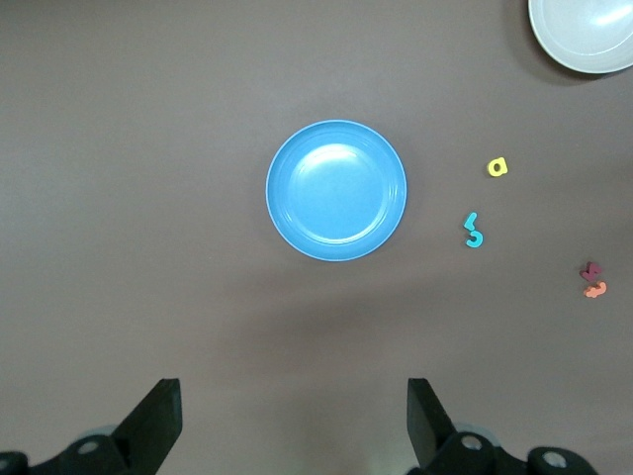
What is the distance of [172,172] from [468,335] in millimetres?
514

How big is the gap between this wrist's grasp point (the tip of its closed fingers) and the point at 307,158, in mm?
422

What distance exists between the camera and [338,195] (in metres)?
0.555

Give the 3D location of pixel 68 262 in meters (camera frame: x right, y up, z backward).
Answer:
(-0.390, -0.033, -0.592)

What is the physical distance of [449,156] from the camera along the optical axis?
0.548 meters

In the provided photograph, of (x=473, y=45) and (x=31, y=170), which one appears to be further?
(x=31, y=170)

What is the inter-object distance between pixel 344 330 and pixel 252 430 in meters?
0.237

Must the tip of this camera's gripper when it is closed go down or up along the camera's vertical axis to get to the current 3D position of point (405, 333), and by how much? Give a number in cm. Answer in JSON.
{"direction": "down", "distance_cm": 8.2}

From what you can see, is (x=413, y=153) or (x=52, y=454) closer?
(x=413, y=153)

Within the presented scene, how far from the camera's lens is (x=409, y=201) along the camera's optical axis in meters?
0.562

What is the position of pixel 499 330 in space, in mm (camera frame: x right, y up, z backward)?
(281, -137, -594)

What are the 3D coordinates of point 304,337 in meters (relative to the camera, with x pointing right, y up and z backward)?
(-0.024, -0.151, -0.605)

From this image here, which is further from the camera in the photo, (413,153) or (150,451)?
(413,153)

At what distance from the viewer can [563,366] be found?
0.602m

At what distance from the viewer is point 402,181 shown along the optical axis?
53.3 centimetres

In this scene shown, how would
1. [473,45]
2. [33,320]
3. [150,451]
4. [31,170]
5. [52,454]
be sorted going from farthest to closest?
1. [52,454]
2. [33,320]
3. [31,170]
4. [473,45]
5. [150,451]

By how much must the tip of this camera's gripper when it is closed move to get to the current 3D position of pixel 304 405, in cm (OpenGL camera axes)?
(-1.5, -20.6, -46.2)

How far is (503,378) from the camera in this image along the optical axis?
1.997 ft

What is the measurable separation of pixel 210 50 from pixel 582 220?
0.588m

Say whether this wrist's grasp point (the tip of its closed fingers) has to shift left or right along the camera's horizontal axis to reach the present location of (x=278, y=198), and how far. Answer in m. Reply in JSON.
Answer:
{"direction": "left", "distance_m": 0.048}

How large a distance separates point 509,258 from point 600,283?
141 mm

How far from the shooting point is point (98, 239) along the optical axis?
1.915 ft

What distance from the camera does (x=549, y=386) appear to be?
0.609 m

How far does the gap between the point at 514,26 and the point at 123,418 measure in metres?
0.846

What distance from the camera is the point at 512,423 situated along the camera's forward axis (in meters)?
0.623

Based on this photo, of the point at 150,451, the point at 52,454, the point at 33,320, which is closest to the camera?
the point at 150,451

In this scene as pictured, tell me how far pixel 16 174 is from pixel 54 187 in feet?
0.195
